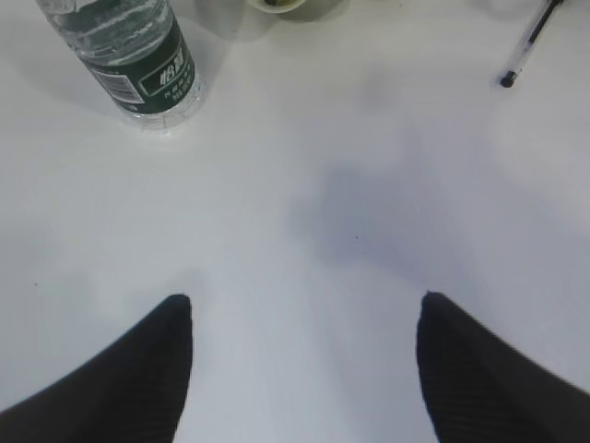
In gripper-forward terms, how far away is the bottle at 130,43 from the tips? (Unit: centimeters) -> 14.5 cm
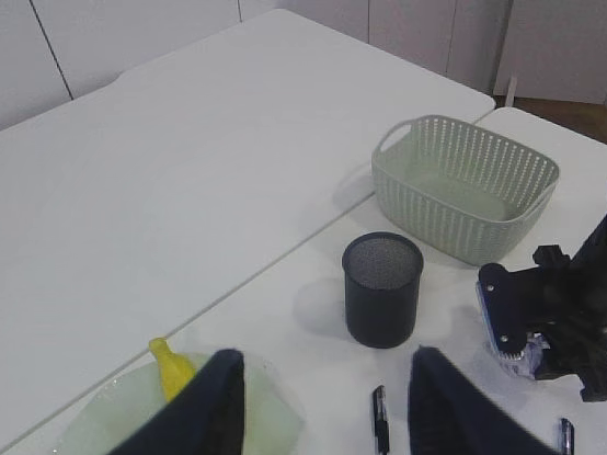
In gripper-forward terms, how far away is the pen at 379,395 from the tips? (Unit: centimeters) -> 35.7 cm
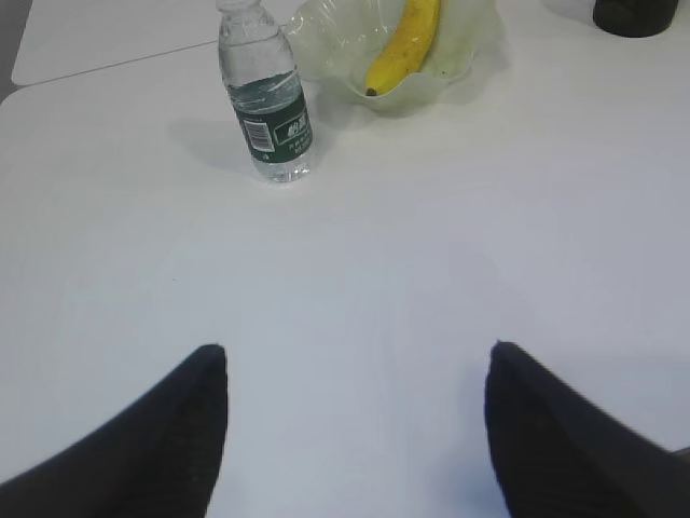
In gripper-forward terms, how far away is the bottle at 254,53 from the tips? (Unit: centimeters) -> 30.8 cm
